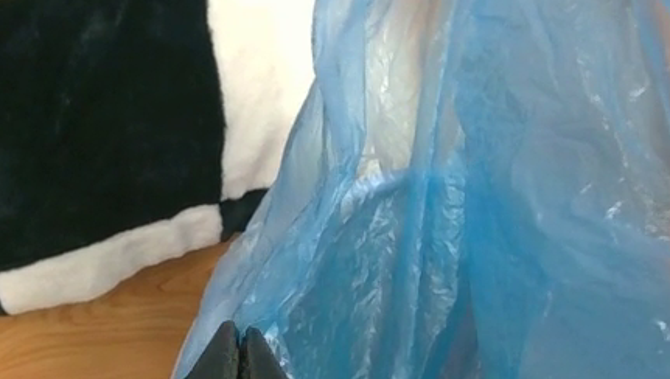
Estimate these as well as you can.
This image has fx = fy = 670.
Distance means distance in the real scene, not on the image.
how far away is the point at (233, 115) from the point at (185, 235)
About 8.8 cm.
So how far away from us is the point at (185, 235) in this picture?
About 43.0 cm.
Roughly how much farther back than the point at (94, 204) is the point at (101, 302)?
About 11.0 cm.
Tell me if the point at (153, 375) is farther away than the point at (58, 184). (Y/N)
Y.
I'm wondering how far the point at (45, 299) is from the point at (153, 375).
About 11.5 cm.
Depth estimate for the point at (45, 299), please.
About 39.1 cm.
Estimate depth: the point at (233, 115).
About 40.0 cm.
